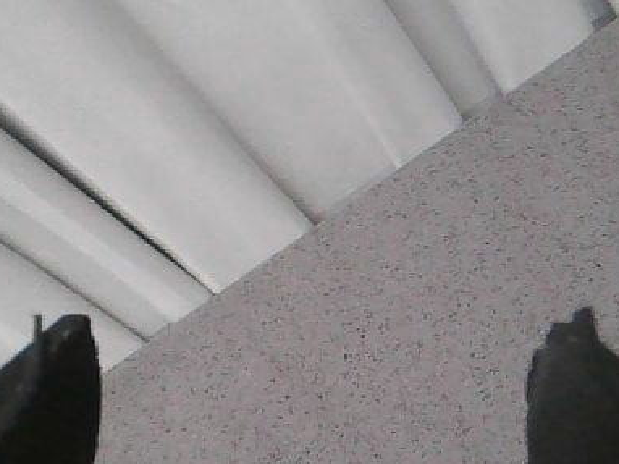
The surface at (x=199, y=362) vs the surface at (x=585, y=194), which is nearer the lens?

surface at (x=585, y=194)

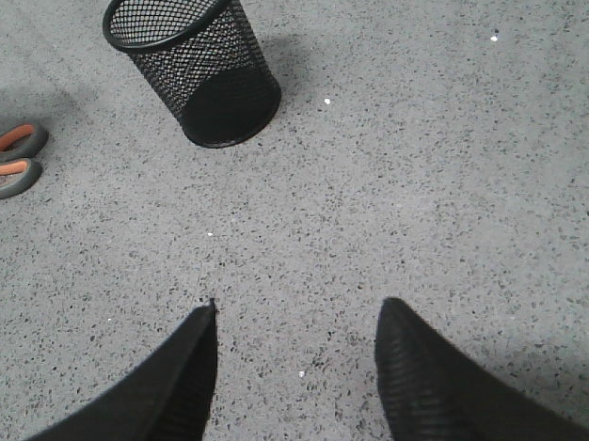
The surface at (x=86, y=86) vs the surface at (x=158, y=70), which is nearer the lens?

surface at (x=158, y=70)

